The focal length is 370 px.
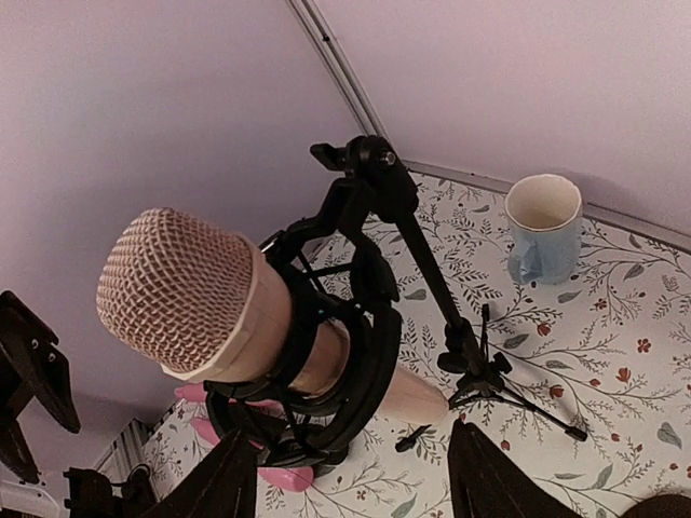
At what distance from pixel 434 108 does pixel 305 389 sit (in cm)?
52.7

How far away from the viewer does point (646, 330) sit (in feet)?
0.96

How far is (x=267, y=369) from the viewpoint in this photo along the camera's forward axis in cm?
10.7

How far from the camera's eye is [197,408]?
528 millimetres

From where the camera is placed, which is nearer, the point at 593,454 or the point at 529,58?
the point at 593,454

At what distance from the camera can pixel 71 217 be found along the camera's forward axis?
431 mm

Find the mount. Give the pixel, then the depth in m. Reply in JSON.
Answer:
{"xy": [361, 344], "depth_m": 0.128}

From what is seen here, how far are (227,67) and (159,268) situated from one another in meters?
0.53

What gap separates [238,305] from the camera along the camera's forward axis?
0.304ft

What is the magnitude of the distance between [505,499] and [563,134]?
18.38 inches

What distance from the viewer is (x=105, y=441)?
0.56m

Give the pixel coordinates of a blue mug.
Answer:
(543, 227)

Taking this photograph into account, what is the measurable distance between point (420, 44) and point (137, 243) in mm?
497

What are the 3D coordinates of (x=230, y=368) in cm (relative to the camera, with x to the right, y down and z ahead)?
(-3.3, 3.2, 9.9)

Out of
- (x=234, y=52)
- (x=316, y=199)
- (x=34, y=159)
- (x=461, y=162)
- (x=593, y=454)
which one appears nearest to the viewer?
(x=593, y=454)

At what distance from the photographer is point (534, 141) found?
443mm

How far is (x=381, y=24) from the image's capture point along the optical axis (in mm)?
467

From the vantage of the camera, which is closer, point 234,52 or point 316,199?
point 234,52

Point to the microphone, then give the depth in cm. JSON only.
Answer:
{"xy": [194, 283], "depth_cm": 8.8}

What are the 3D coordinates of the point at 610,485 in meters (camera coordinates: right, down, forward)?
(0.237, 0.205, 0.226)
